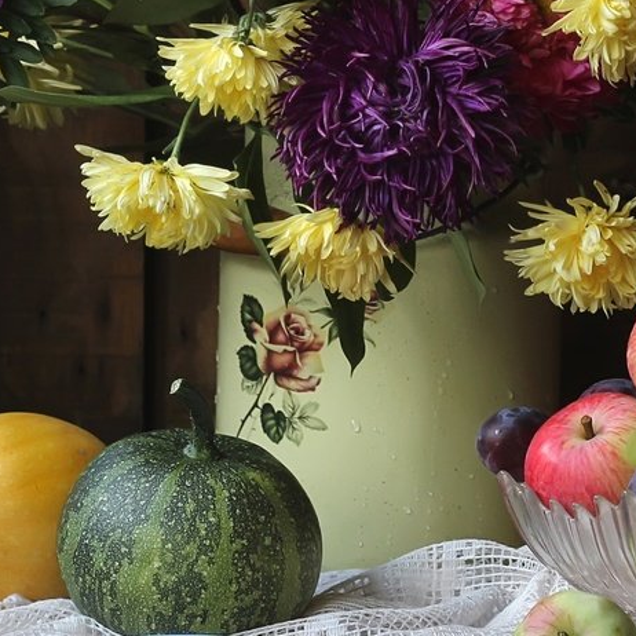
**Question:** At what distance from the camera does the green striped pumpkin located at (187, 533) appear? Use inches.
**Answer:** 45.8 in

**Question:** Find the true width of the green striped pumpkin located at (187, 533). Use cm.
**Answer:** 12.5 cm

